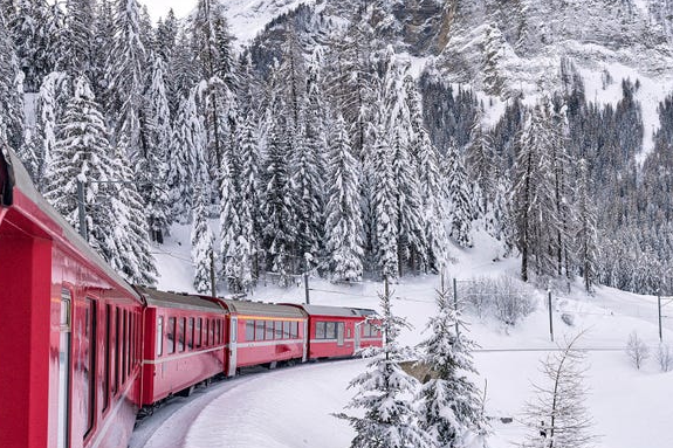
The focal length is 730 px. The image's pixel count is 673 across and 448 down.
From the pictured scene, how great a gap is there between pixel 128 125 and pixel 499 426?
116 feet

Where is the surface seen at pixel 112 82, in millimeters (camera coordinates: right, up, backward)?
(-17035, 10855, -57693)

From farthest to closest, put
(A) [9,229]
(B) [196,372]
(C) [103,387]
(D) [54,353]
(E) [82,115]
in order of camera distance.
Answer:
1. (E) [82,115]
2. (B) [196,372]
3. (C) [103,387]
4. (D) [54,353]
5. (A) [9,229]

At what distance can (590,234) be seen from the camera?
7262cm

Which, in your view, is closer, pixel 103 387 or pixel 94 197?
pixel 103 387

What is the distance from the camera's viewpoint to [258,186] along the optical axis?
2148 inches

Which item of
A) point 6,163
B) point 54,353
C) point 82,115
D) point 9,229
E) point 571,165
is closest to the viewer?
point 6,163

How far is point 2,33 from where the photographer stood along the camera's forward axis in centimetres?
5856

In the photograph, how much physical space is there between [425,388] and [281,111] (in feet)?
137

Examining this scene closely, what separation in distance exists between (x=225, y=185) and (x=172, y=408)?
32342 mm

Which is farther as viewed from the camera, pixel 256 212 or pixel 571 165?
pixel 571 165

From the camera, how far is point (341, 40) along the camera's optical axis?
66.8 metres

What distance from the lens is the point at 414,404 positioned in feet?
61.1

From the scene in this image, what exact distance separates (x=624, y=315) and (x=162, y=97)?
144ft

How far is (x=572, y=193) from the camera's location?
69.8 meters

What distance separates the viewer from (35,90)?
6772 cm

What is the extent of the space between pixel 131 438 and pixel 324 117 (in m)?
47.7

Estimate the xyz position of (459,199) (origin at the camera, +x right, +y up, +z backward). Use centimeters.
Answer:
(1213, 243, -7151)

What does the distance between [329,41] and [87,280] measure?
2684 inches

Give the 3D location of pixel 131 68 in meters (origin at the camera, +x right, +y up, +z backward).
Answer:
(-15.56, 11.90, -57.43)

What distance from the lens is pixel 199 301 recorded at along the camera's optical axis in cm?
2073

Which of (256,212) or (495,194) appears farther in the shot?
(495,194)

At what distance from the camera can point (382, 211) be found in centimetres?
5506
